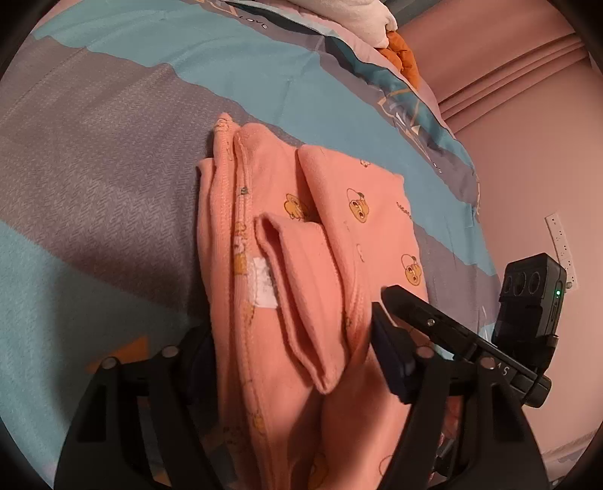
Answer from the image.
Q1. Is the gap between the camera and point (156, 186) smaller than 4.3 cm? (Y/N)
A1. N

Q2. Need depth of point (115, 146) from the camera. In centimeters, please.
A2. 9.4 cm

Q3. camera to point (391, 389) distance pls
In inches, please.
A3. 2.8 in

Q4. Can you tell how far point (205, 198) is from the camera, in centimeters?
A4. 11.3 cm

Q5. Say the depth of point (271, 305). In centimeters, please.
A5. 9.0 cm

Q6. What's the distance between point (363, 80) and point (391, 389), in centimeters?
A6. 59.6 cm

